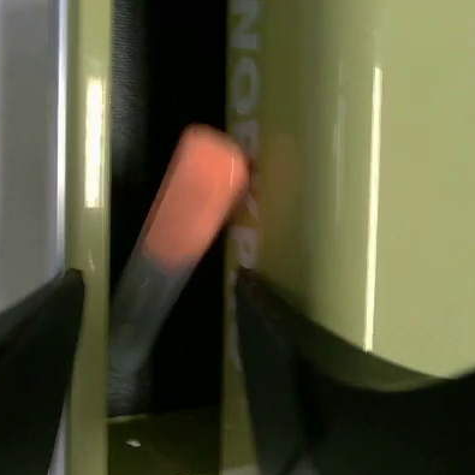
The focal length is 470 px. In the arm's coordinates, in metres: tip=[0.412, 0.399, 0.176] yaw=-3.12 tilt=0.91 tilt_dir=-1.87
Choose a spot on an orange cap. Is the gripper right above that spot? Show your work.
Orange cap: pixel (197, 190)
Where the gripper would land: (145, 273)
Offset right in the picture ~ 0.011 m
Offset up in the picture ~ 0.029 m
Picture right, in the arm's axes = (cos(yaw), sin(yaw)) = (cos(-3.12), sin(-3.12)) = (-1.000, -0.022)
Picture up, in the arm's axes = (-sin(yaw), cos(yaw)) = (0.022, -1.000)
Move = offset right * picture right + offset up * picture up = 0.011 * (-1.000, -0.022) + 0.029 * (0.022, -1.000) = (-0.010, -0.029) m
Goal = tip + move = (0.412, 0.399) + (-0.010, -0.029) = (0.402, 0.370) m
Length of the move = sqrt((-0.010)**2 + (-0.029)**2) = 0.031 m
Lined up (within 0.02 m)? 0.031 >= 0.02, so no
